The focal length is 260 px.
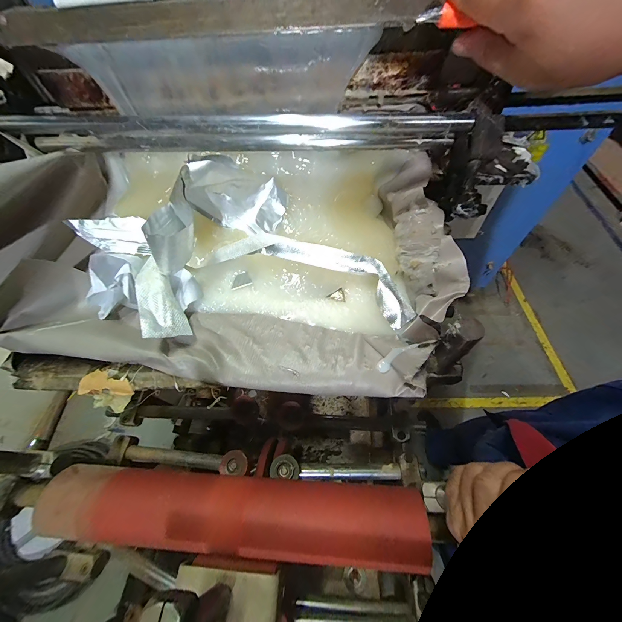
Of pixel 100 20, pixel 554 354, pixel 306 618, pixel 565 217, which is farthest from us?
pixel 565 217

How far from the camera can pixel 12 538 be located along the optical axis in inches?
56.34

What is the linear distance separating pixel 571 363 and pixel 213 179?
231.3 cm

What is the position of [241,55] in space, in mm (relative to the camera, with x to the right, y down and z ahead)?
(-69, -257, 266)

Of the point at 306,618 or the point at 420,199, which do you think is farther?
the point at 306,618

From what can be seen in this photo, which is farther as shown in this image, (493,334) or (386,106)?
(493,334)

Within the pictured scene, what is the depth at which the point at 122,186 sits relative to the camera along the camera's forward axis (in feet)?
1.227

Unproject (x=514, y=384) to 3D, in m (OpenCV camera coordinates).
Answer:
(1.144, 0.415, 1.483)

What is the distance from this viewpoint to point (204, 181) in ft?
0.928

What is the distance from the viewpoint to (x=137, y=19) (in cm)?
25.0

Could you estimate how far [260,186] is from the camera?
1.012 feet

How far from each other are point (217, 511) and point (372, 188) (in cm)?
43.8

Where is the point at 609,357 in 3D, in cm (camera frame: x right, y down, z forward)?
(187.2, 28.9, 165.5)

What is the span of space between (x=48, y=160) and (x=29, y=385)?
247 millimetres

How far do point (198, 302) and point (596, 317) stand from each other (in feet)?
8.157

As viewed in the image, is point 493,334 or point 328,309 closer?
point 328,309

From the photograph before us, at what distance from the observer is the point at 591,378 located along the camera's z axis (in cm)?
163.4

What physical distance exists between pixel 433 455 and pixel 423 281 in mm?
1326

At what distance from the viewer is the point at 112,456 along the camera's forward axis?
1.667ft

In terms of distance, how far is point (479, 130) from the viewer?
0.240 metres

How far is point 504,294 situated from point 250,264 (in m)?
1.971

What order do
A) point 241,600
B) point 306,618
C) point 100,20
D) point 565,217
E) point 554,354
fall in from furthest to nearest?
point 565,217 → point 554,354 → point 306,618 → point 241,600 → point 100,20

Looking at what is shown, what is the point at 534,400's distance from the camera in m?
1.382
